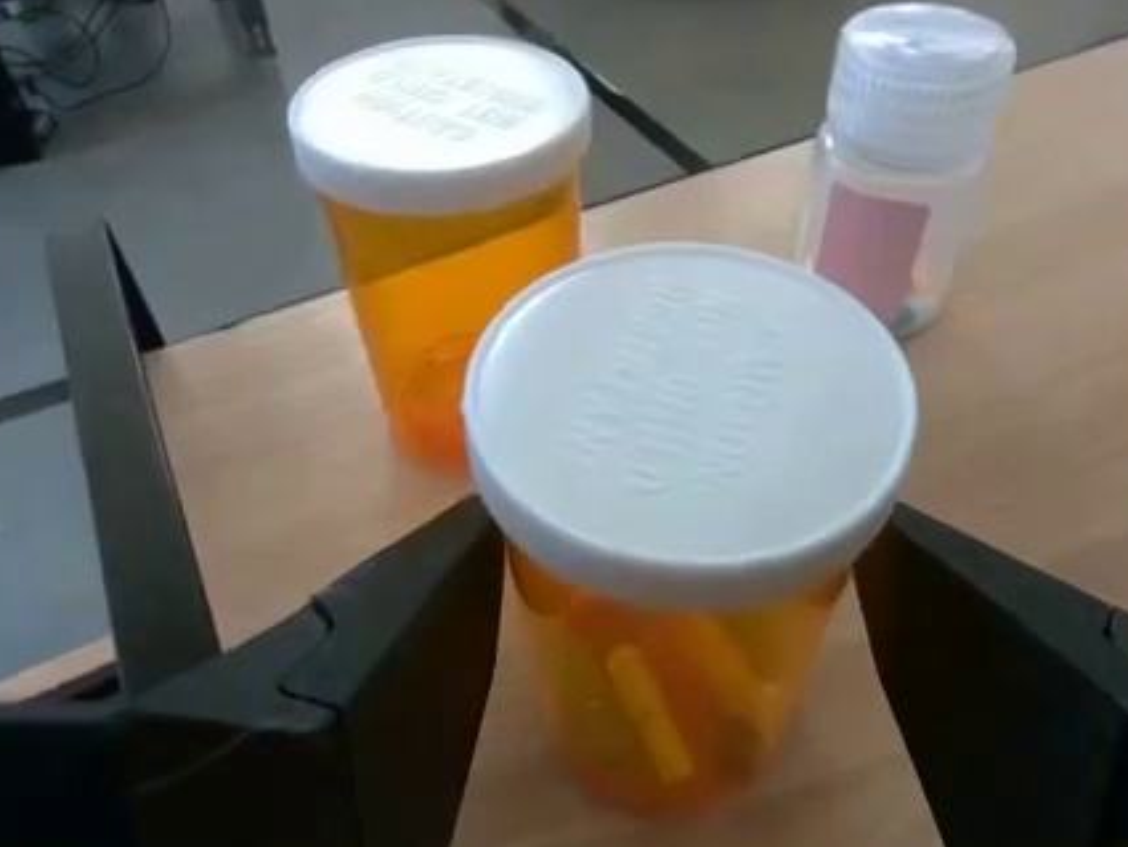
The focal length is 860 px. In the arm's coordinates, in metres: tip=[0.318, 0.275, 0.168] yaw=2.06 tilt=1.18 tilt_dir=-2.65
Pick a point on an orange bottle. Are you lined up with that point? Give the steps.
Orange bottle: at (680, 529)
Spot straight below the gripper: (698, 539)
Error right in the image ≈ -0.005 m
Error up in the image ≈ -0.019 m
Image right, in the arm's axes = (cos(yaw), sin(yaw)) = (cos(2.06), sin(2.06)) = (-0.470, 0.883)
Image up, in the arm's axes = (-sin(yaw), cos(yaw)) = (-0.883, -0.470)
Move = error right * image right + error up * image up = -0.005 * (-0.470, 0.883) + (-0.019) * (-0.883, -0.470) = (0.019, 0.005) m
New position = tip + move = (0.318, 0.275) + (0.019, 0.005) = (0.337, 0.280) m
Distance to move = sqrt(0.019^2 + 0.005^2) = 0.01965 m
Lined up (within 0.02 m)? 0.01965 < 0.02, so yes
